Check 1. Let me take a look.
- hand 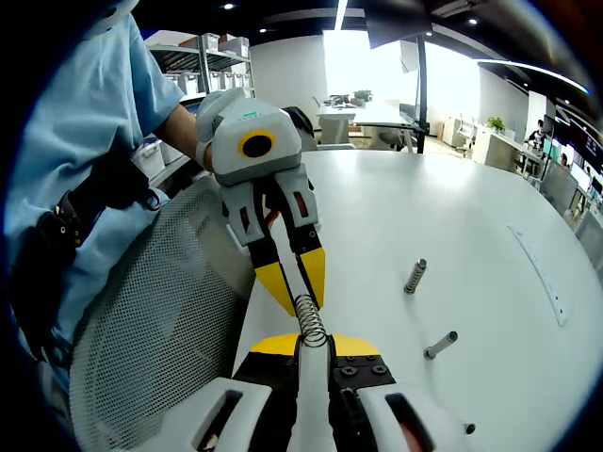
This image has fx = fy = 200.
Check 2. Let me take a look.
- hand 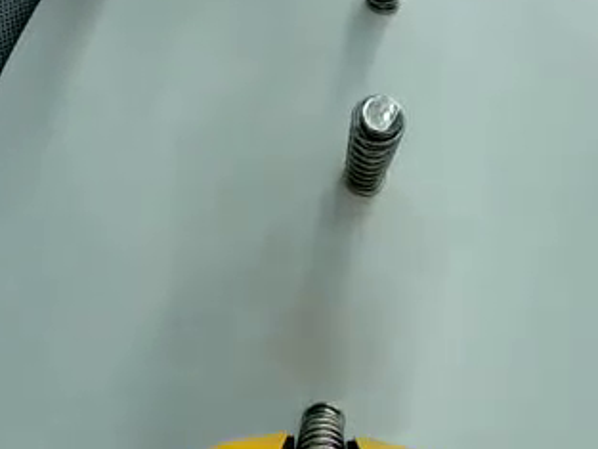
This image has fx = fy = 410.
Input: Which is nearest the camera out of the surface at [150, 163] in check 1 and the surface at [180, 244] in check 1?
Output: the surface at [180, 244] in check 1
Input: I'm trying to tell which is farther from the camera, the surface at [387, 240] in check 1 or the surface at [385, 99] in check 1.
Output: the surface at [385, 99] in check 1
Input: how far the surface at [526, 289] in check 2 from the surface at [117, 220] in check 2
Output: 7.2 inches
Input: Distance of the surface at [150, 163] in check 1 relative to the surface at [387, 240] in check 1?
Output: 57.3 inches
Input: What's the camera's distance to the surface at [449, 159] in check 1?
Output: 24.5 inches
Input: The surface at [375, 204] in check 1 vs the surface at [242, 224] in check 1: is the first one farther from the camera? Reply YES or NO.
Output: YES
